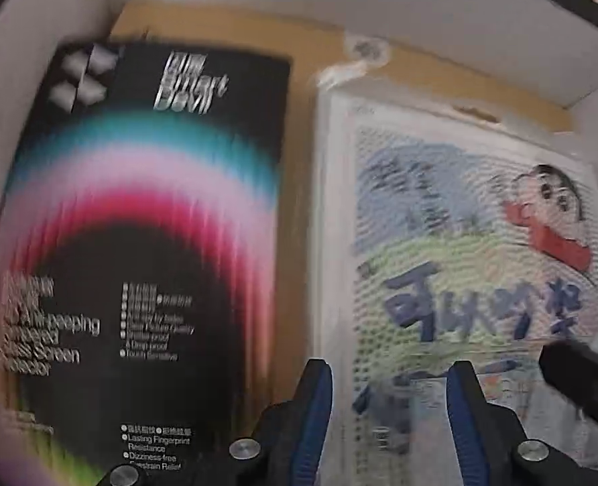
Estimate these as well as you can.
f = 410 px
Q: Determine whether the spot at (397,96) is located at a distance greater than 14 inches from the camera. (Y/N)
A: N.
Q: Give me the range from the camera to the spot at (159,161). (Unit: inches) A rough figure will do.
A: 6
Q: Between the spot at (574,314) and the spot at (180,235), what's closest to the camera?
A: spot at (180,235)
Q: Tell me how far into the scene the spot at (255,249) sits, measured from the camera. (Unit: inches) A rough figure will do.
A: 6
